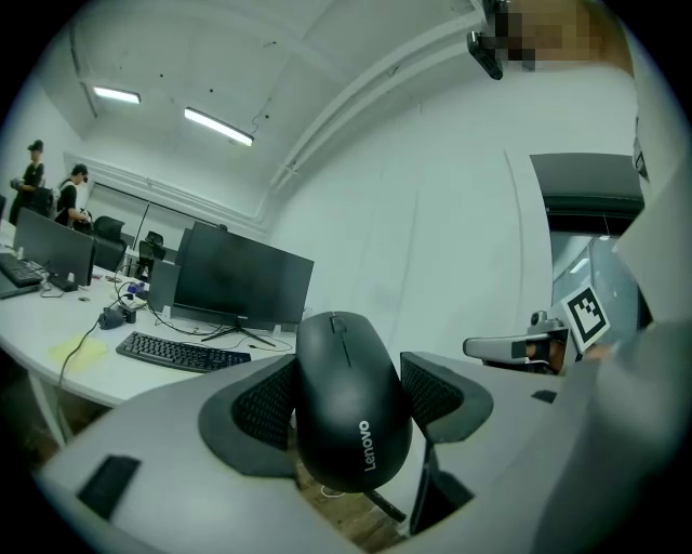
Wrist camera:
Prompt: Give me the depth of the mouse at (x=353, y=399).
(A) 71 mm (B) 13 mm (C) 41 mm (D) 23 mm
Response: A

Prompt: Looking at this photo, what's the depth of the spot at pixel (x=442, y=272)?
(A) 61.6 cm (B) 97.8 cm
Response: A

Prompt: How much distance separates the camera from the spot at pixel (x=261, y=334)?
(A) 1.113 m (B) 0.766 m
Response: B

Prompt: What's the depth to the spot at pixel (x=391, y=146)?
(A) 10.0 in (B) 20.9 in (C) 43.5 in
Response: C

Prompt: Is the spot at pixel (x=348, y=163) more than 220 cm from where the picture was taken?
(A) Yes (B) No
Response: B

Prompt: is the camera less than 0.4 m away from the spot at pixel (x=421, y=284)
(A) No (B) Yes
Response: A

